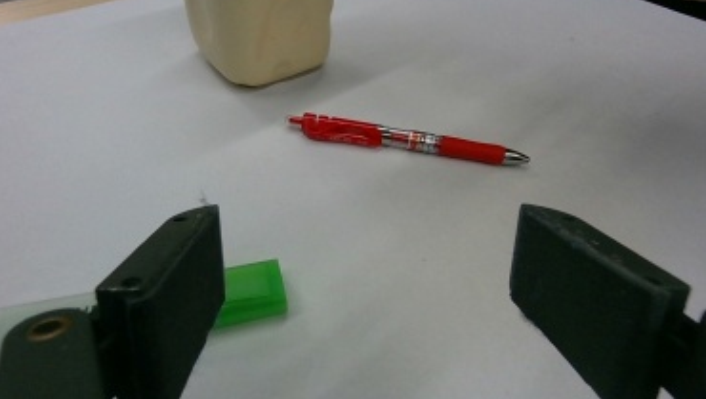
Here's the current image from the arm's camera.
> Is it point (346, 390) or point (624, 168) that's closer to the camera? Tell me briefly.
The nearer to the camera, of point (346, 390) and point (624, 168), is point (346, 390).
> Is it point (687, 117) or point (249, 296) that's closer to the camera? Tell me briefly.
The nearer to the camera, of point (687, 117) and point (249, 296), is point (249, 296).
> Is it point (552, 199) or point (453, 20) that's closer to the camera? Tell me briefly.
The nearer to the camera, of point (552, 199) and point (453, 20), is point (552, 199).
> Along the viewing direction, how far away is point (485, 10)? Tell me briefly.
In camera coordinates, point (485, 10) has a depth of 0.415 m.
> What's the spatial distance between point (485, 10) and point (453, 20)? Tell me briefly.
Measured in 3D, the distance from point (485, 10) to point (453, 20) is 0.045 m.
